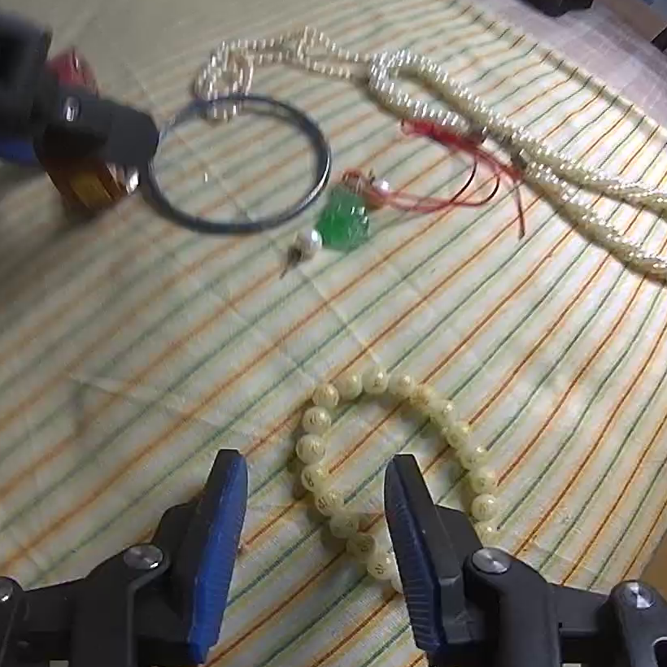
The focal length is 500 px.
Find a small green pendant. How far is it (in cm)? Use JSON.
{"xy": [343, 220], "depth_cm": 17.0}
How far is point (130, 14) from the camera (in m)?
0.223
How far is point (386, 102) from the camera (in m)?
0.200
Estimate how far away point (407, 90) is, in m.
0.208
